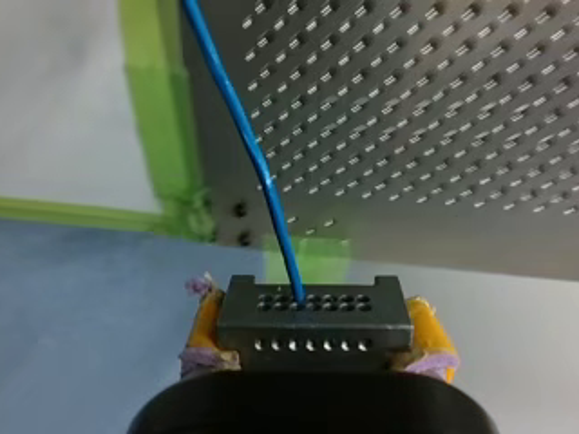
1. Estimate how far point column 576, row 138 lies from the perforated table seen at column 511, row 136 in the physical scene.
about 39 mm
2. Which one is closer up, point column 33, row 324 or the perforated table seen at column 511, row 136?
the perforated table seen at column 511, row 136
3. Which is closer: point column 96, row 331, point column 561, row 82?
point column 561, row 82
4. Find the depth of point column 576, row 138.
about 340 mm
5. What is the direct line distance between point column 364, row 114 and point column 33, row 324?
about 452 mm
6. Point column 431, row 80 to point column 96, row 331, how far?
about 458 mm
